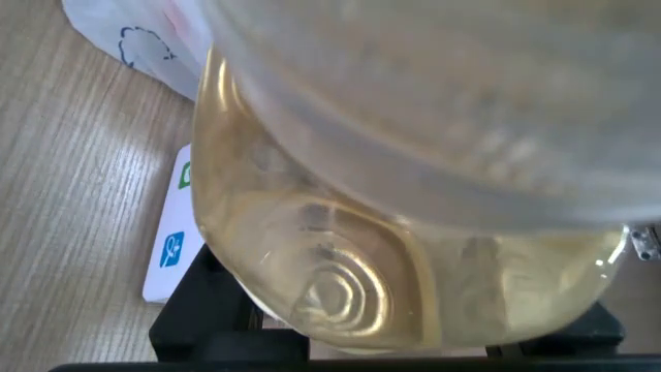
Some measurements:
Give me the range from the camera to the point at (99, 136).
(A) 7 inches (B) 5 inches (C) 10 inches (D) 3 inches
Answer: (A) 7 inches
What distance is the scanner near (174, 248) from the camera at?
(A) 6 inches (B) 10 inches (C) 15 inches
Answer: (A) 6 inches
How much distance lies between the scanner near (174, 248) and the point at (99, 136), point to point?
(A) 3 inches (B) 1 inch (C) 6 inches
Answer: (A) 3 inches
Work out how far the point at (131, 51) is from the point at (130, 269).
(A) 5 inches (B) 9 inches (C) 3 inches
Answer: (A) 5 inches
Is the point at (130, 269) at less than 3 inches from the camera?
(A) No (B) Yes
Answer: (A) No
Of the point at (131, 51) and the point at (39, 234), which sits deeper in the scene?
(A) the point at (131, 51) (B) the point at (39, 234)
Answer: (A) the point at (131, 51)
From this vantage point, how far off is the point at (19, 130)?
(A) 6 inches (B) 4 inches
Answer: (A) 6 inches
